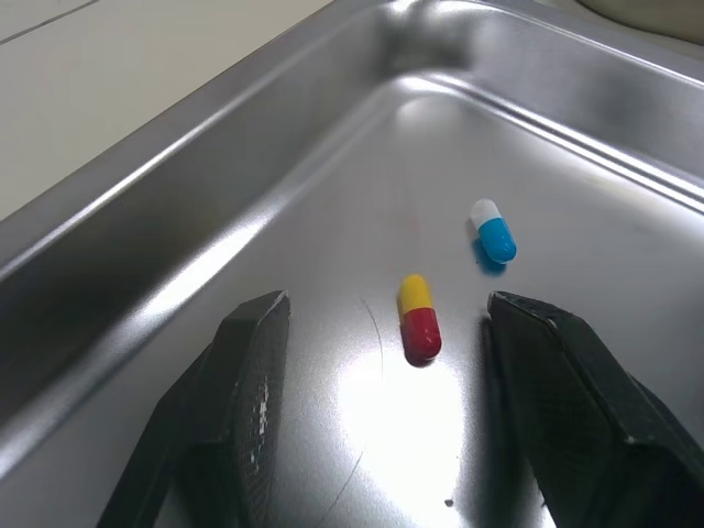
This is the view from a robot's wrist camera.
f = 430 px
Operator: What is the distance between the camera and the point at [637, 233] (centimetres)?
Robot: 11.9 cm
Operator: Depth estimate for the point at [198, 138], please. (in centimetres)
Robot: 10.0 cm
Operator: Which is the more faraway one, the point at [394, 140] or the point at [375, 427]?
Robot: The point at [394, 140]
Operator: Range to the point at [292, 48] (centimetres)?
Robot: 11.8 cm
